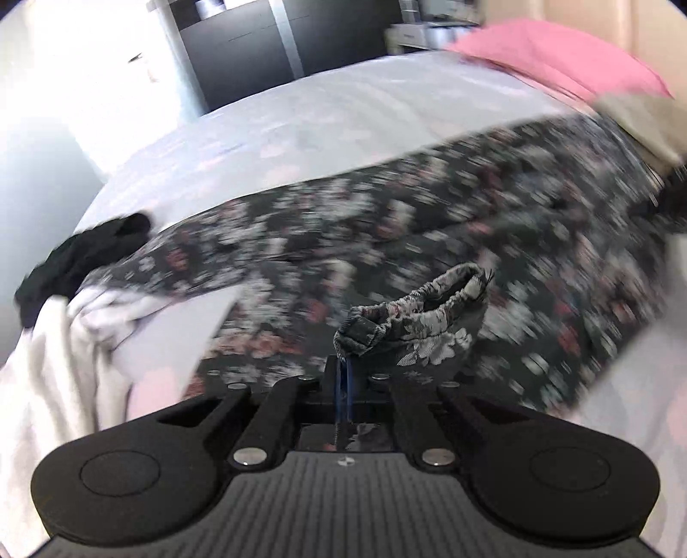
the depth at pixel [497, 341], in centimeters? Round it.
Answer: 22 centimeters
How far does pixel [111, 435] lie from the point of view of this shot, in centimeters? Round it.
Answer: 5 centimeters
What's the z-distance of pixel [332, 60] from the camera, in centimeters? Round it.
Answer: 187 centimeters
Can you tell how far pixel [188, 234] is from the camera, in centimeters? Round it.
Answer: 38 centimeters
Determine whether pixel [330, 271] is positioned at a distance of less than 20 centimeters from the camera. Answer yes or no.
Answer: no
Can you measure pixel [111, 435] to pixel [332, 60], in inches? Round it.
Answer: 96 inches
